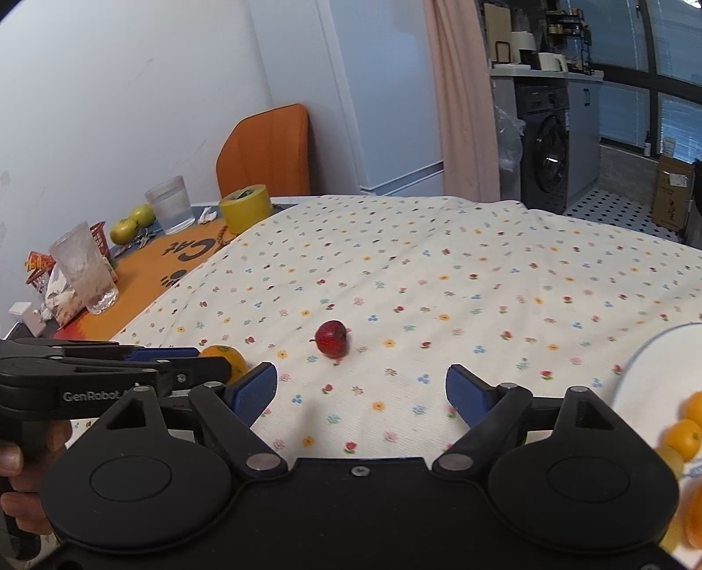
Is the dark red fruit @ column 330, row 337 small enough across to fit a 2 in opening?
Yep.
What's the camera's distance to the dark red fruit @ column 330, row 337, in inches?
~9 in.
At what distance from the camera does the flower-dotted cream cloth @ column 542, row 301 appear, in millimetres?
~226 mm.
